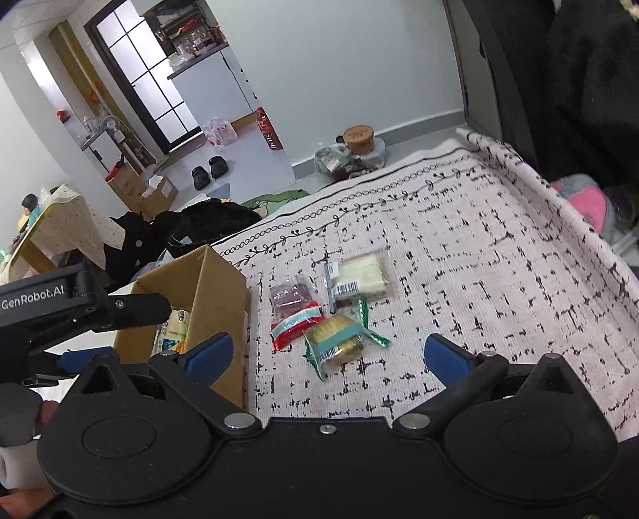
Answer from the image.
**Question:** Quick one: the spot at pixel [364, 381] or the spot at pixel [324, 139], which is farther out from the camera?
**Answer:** the spot at pixel [324, 139]

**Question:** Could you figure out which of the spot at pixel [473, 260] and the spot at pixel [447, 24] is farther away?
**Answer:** the spot at pixel [447, 24]

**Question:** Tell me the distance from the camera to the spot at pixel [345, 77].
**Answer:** 1103mm

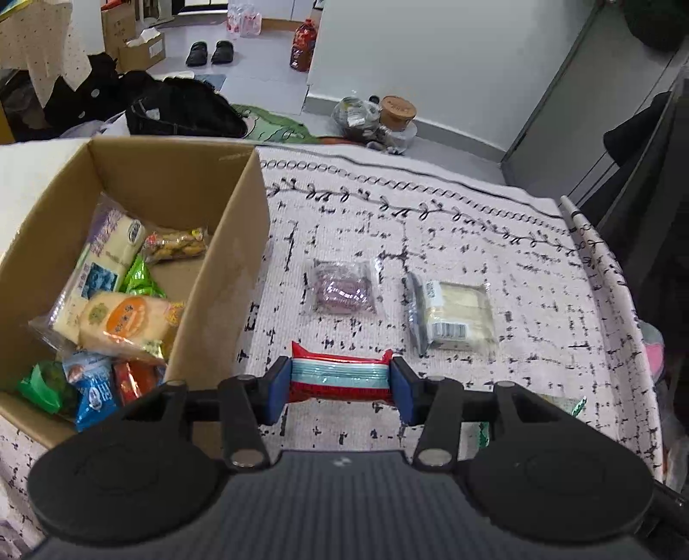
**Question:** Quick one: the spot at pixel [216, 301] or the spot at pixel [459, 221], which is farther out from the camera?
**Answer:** the spot at pixel [459, 221]

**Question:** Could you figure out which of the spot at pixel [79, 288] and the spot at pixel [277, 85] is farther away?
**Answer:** the spot at pixel [277, 85]

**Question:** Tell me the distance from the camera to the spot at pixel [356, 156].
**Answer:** 340mm

